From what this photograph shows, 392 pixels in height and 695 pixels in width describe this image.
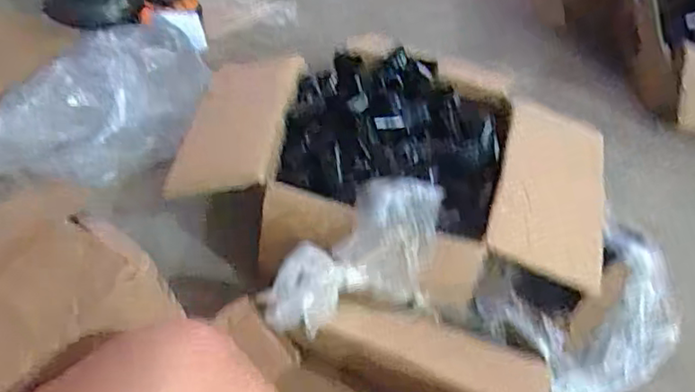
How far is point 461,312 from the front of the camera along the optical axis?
724 millimetres

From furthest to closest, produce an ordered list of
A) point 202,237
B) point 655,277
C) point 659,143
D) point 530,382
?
point 659,143, point 202,237, point 655,277, point 530,382

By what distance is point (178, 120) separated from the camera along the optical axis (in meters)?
0.956

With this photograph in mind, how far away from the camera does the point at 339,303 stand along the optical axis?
0.719m

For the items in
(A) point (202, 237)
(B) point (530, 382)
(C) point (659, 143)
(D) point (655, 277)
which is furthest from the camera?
(C) point (659, 143)

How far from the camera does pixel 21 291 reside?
0.573 metres

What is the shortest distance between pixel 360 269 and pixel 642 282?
35.6 centimetres

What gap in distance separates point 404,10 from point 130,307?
4.696 feet

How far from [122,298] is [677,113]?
99.7cm

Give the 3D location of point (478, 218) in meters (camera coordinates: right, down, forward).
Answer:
(0.160, 0.027, 0.785)

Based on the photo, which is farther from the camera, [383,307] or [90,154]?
[90,154]

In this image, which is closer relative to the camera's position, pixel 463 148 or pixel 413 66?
pixel 463 148

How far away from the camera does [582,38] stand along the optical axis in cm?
130.0

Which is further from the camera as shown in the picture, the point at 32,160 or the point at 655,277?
the point at 32,160

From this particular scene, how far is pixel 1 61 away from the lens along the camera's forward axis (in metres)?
1.443

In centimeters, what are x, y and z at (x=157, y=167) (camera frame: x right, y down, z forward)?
(-29.2, -4.4, 98.5)

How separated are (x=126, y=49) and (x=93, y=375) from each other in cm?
65.3

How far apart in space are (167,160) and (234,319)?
39.8cm

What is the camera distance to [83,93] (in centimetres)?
88.2

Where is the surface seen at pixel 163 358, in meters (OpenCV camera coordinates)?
(-0.137, 0.121, 0.478)

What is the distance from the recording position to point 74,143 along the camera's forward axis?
0.907 m

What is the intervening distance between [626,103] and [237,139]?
2.386 feet

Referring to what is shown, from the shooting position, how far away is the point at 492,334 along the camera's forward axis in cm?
72.2
